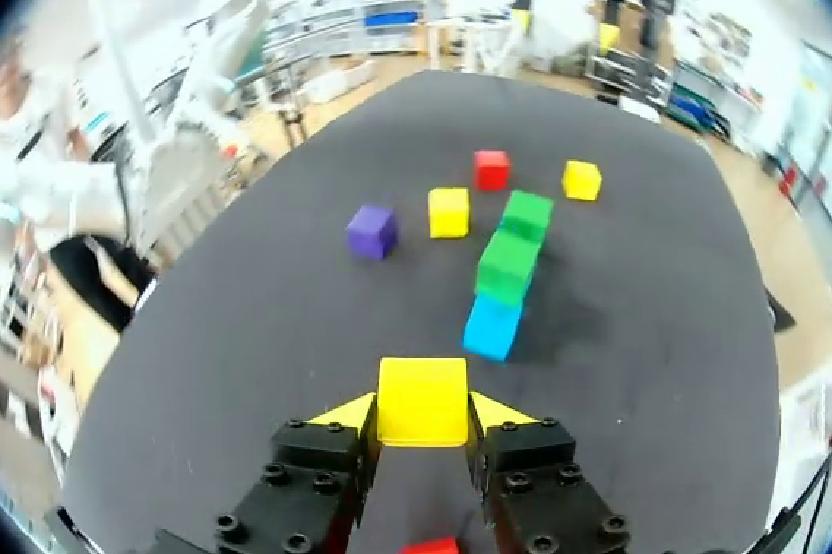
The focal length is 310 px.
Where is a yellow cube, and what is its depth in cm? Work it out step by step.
Position in the image: (421, 402)
Opposite edges: (377, 402), (468, 402)
Span in pixels = 468 - 377 = 91 px
True span: about 3.1 cm
Depth = focal length * true span / span in pixels = 310 * 3.1 / 91 = 10.6 cm
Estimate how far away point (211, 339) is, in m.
0.216
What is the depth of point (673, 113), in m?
2.474
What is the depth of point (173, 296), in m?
0.245
